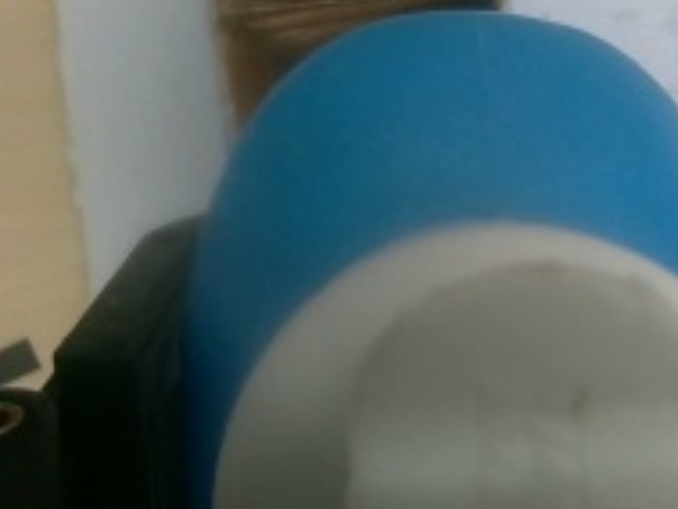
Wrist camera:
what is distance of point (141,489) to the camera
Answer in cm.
around 7.8 centimeters
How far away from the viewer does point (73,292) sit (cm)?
around 48.3 centimeters
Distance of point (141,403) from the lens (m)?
around 0.077 meters
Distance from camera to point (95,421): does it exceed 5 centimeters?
yes
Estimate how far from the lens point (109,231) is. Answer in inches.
around 18.3 inches
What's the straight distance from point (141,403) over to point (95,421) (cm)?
around 0.5 centimeters
